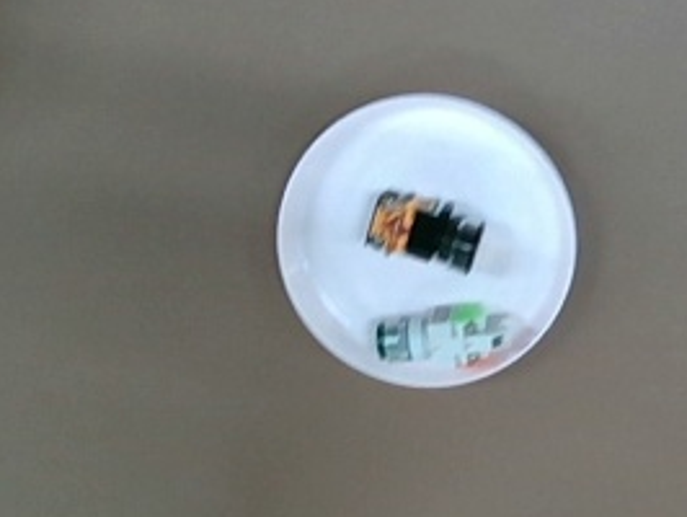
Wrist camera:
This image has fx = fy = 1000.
Query: Distance of the plate at 339,192 relative to the spot at 83,303?
Result: That's roughly 18.9 centimeters.
Query: Can you tell how far the spot at 40,42 is from the camera?
Result: That's 65.5 centimeters.
Query: Is the plate at 339,192 at less than 100 centimeters from the camera?
Result: yes
